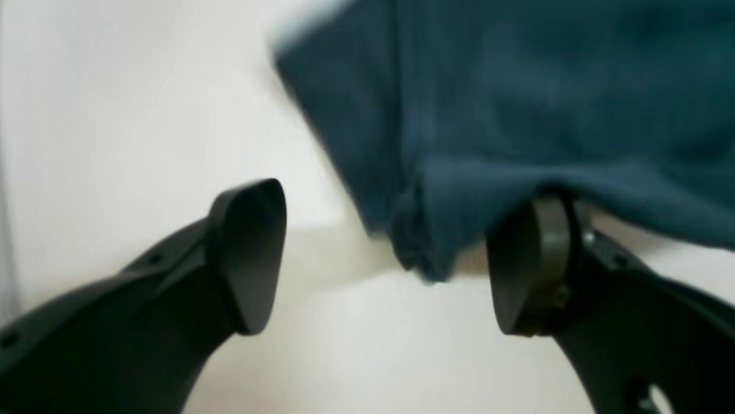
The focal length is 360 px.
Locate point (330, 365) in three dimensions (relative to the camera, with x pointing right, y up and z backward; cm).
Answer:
(-2.1, -9.4, -21.3)

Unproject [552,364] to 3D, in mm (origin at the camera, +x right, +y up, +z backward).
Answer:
(93, -79, -171)

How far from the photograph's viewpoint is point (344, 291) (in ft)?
0.696

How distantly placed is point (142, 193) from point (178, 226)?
40mm

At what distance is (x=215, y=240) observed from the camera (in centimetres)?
8.0

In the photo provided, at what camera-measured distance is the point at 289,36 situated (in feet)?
0.765

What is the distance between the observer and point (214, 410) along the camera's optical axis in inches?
9.60

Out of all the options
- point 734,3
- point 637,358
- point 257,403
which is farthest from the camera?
point 257,403

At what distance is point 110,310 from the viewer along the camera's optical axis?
0.062 m

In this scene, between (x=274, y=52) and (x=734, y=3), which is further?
(x=274, y=52)

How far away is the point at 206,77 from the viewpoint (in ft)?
0.841

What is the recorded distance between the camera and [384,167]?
0.199 m

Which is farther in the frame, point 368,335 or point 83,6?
point 83,6

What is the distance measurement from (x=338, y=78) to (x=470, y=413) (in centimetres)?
19.9

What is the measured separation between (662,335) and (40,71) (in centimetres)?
42.6

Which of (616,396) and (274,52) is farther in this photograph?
(274,52)

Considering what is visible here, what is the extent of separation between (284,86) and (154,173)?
0.119 m

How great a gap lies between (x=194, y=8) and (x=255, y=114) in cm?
9.1

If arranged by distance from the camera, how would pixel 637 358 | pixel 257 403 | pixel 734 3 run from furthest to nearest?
pixel 257 403, pixel 734 3, pixel 637 358

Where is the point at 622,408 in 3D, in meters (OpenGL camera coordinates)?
(0.049, -0.039, -0.064)

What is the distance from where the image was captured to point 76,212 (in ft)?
0.982

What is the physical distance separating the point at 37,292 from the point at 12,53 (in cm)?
19.9

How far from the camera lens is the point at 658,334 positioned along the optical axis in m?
0.057
